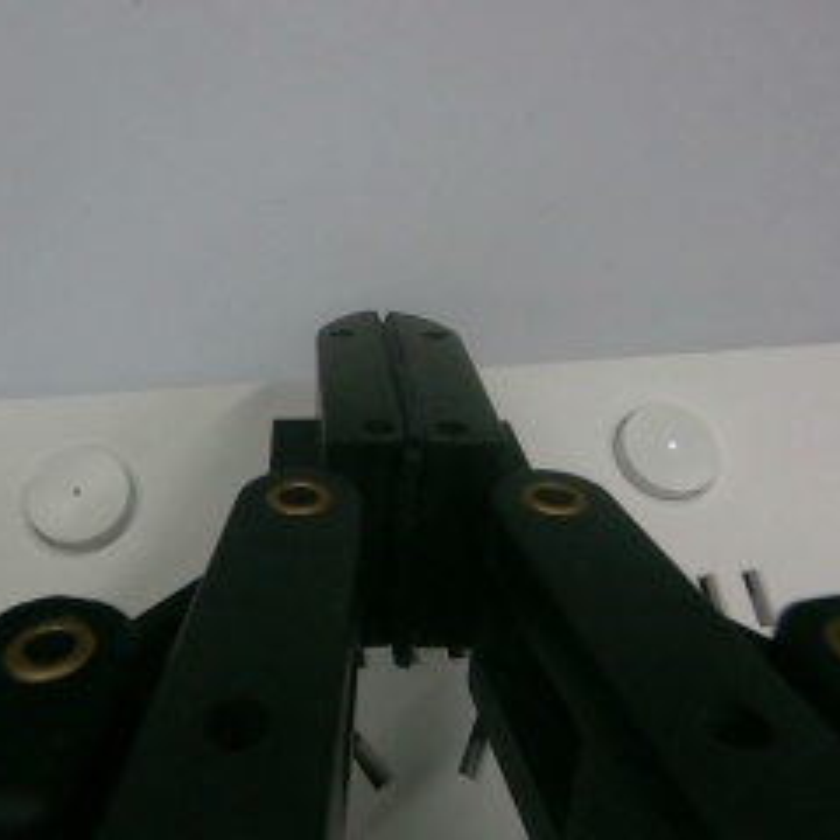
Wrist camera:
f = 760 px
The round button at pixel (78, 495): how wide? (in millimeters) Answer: That'd be about 14 mm.
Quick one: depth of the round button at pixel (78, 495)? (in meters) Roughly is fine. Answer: 0.10 m from the camera.
